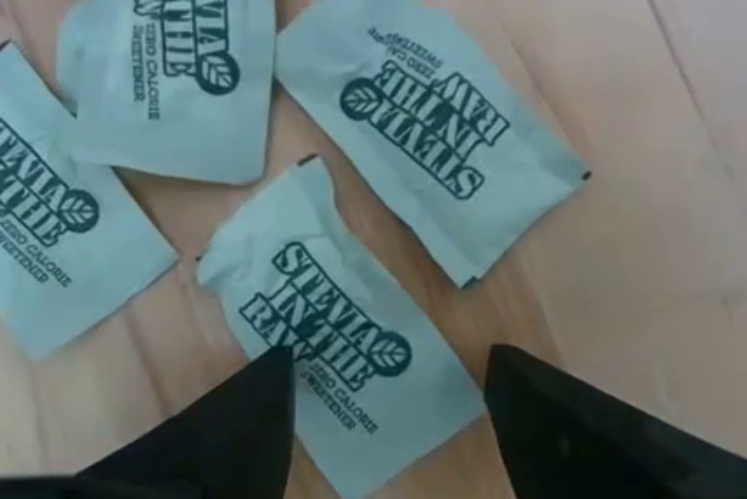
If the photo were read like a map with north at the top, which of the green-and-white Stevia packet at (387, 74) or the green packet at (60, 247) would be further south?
The green packet.
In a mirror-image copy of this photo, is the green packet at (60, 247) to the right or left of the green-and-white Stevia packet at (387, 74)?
Right.
